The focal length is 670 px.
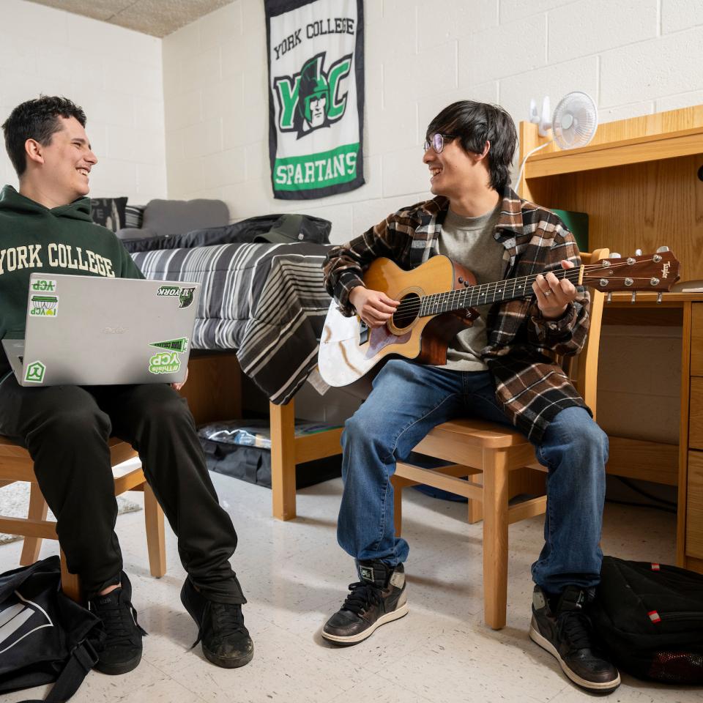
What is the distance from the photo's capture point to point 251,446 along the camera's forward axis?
243 centimetres

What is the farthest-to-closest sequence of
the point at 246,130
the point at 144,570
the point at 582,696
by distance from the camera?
the point at 246,130 → the point at 144,570 → the point at 582,696

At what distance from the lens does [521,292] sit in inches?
50.8

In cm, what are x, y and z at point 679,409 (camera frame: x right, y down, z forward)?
(100, 18, 205)

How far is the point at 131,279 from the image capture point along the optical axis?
115 centimetres

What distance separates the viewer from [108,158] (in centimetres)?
370

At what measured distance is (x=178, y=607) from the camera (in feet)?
4.76

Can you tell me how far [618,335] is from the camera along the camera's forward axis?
2.13m

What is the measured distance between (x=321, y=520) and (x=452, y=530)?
1.29 ft

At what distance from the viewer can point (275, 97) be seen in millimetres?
3207

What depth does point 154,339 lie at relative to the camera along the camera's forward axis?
4.15ft

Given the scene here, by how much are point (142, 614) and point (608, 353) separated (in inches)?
62.1

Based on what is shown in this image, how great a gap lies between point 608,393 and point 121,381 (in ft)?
5.13

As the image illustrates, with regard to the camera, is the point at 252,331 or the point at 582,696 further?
the point at 252,331

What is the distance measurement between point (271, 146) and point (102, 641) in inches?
100

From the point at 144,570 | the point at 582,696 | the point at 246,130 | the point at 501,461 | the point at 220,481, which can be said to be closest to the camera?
the point at 582,696

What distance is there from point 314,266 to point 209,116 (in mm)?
2006

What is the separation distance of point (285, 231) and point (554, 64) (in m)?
1.04

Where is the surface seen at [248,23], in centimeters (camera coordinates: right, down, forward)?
(-51, -163, 333)

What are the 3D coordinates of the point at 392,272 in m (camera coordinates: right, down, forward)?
(0.10, -0.19, 1.61)

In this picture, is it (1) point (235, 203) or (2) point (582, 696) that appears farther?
(1) point (235, 203)

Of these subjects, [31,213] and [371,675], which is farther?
[31,213]

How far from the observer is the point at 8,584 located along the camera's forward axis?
1.32 metres
